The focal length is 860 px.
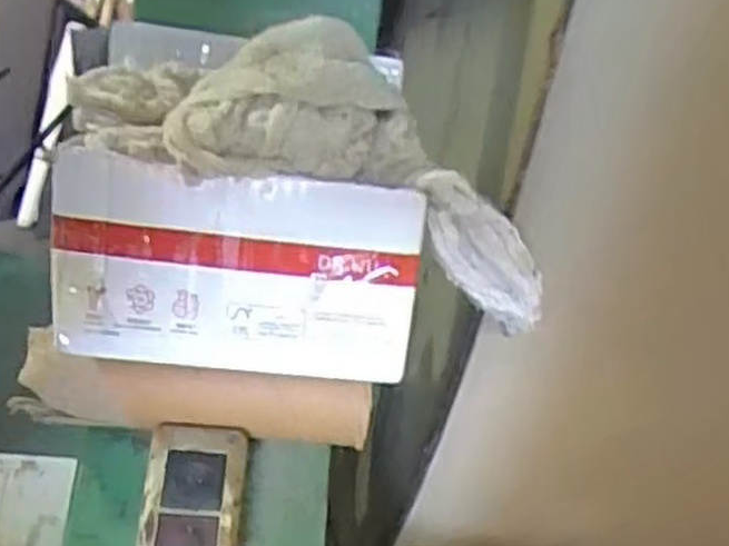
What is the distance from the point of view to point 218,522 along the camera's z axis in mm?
364

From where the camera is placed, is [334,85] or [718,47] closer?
[334,85]

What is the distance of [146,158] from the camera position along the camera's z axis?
33.4cm

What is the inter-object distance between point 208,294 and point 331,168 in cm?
7.1

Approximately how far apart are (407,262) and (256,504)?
0.143 metres

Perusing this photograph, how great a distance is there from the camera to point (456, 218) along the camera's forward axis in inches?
14.34

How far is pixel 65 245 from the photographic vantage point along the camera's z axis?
352mm

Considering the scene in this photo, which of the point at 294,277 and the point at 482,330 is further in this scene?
the point at 482,330

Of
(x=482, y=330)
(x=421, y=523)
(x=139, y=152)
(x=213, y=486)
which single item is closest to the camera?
(x=139, y=152)

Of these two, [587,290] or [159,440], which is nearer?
[159,440]

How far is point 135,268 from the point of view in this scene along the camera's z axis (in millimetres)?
350

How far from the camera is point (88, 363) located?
38.1 cm

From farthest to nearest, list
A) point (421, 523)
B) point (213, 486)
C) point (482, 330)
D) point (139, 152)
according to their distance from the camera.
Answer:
point (421, 523), point (482, 330), point (213, 486), point (139, 152)

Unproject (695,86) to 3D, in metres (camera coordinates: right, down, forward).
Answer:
(0.150, -0.085, 0.391)

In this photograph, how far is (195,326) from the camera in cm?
35.3

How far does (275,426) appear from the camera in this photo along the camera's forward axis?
15.82 inches

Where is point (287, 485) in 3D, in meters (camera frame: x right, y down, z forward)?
(-0.037, 0.103, 0.416)

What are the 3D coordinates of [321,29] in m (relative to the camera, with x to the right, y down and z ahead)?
(-0.017, -0.098, 0.350)

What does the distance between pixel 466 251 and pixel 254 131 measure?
11.1cm

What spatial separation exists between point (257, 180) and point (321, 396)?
10.4 centimetres

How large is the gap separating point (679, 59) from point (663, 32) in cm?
2.1

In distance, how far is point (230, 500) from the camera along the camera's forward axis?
0.367 meters

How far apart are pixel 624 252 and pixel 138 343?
0.262 m
